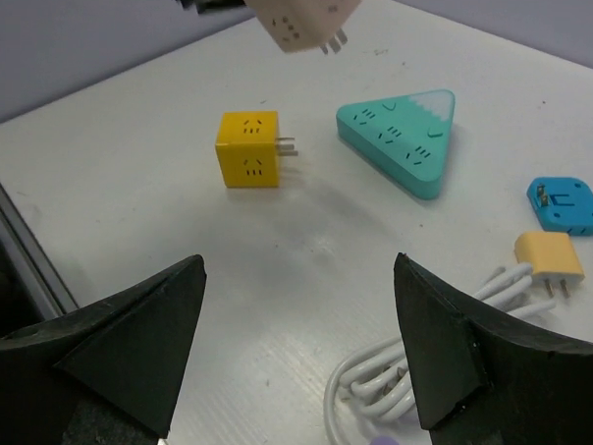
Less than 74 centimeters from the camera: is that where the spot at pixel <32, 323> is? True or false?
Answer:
True.
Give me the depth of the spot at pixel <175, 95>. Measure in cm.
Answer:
The spot at pixel <175, 95> has a depth from the camera of 54.5 centimeters.
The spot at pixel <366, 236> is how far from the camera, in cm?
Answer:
Measured from the camera, the spot at pixel <366, 236> is 37.0 centimeters away.
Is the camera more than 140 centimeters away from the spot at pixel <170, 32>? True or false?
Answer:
False.
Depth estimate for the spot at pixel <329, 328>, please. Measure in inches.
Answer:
In camera coordinates, the spot at pixel <329, 328> has a depth of 12.3 inches.
